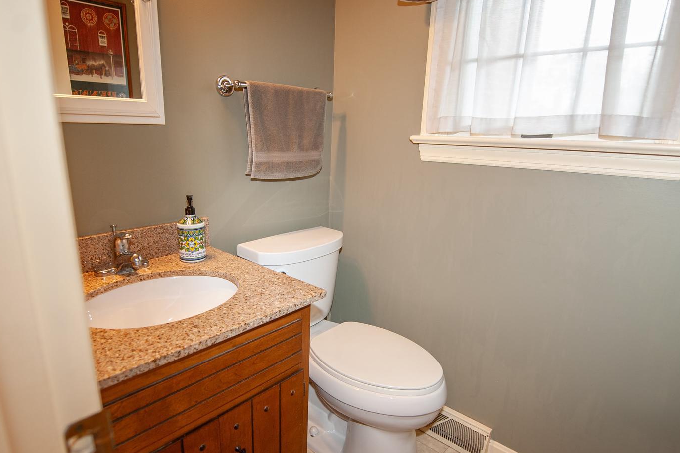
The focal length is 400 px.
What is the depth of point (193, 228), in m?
1.23
